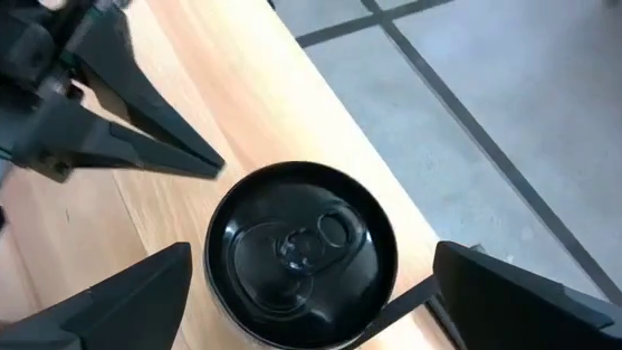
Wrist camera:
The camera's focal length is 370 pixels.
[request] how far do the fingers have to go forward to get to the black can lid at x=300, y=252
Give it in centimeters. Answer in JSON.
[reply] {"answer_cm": 3}
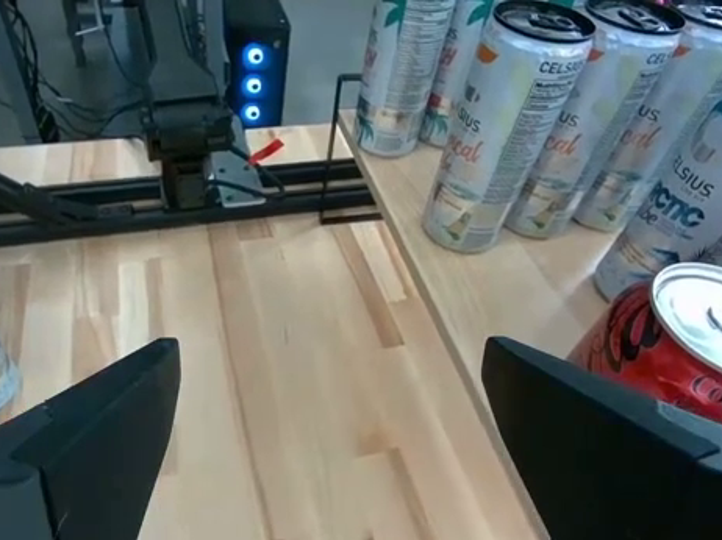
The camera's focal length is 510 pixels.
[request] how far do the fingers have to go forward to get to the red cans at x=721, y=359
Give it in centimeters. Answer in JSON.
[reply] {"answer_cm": 5}
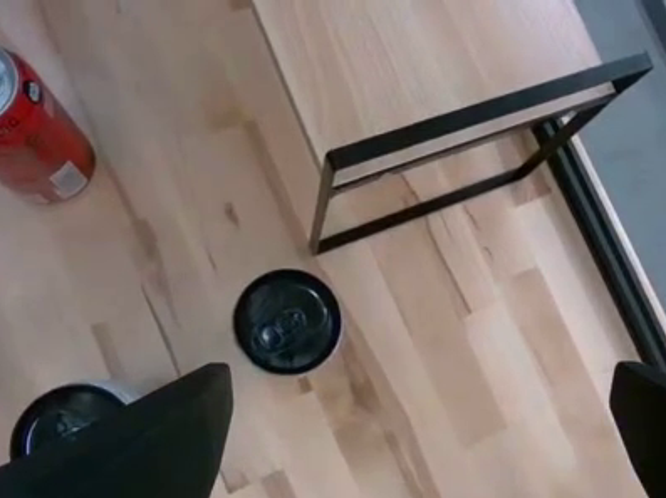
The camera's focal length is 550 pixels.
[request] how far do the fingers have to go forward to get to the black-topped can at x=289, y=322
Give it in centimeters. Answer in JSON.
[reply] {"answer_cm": 16}
